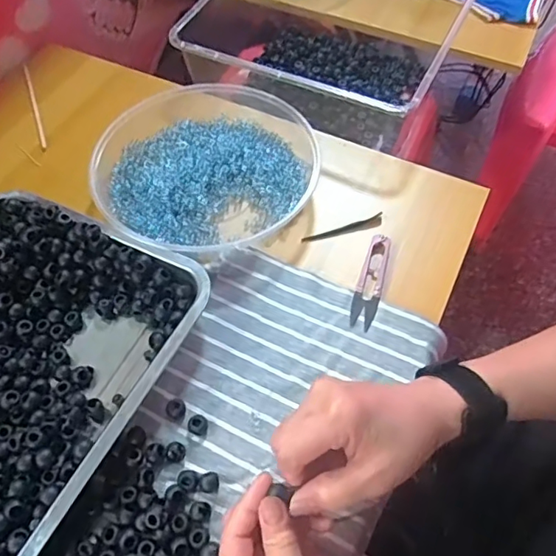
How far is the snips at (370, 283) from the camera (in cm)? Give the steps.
Edge pixels: (381, 234), (352, 327)
Physical size across the view: about 9.2 cm
Apparent size = sqrt((381 - 352)^2 + (327 - 234)^2) = 97 px
Focal length: about 530 px
Depth = focal length * physical size / apparent size = 530 * 9.2 / 97 = 50.3 cm
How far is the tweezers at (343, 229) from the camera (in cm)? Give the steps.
Edge pixels: (301, 242), (382, 215)
Physical size across the view: about 8.7 cm
Apparent size = sqrt((382 - 301)^2 + (242 - 215)^2) = 85 px
Depth = focal length * physical size / apparent size = 530 * 8.7 / 85 = 54.2 cm
